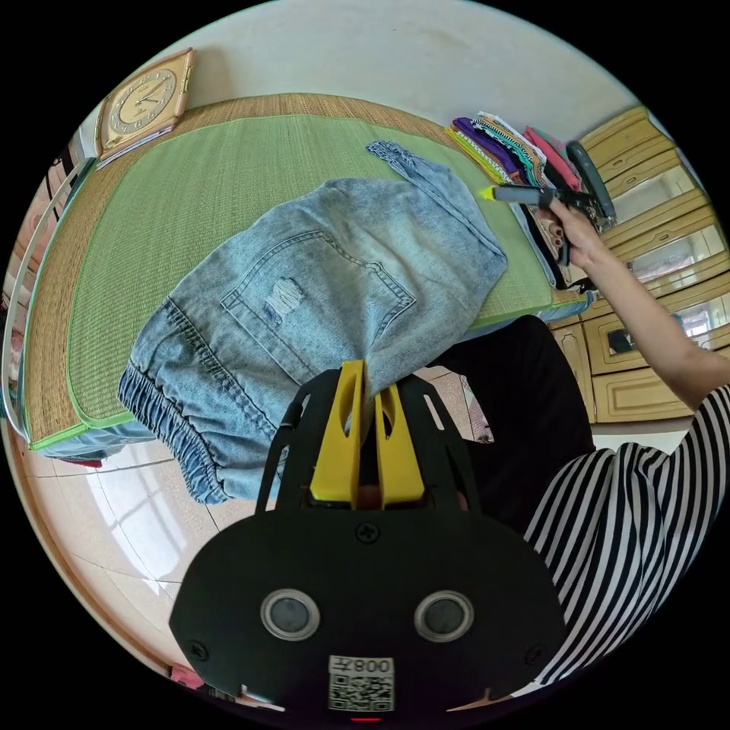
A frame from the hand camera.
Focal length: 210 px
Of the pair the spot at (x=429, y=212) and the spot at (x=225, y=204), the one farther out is the spot at (x=429, y=212).
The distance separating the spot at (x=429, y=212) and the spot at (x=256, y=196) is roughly 13.8 inches.
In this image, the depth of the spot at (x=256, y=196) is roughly 9.6 inches.
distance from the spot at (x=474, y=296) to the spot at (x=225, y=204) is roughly 18.6 inches
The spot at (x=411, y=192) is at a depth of 14.6 inches.
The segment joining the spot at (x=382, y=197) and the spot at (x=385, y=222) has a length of 2.9 inches.
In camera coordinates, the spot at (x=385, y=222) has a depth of 13.3 inches.
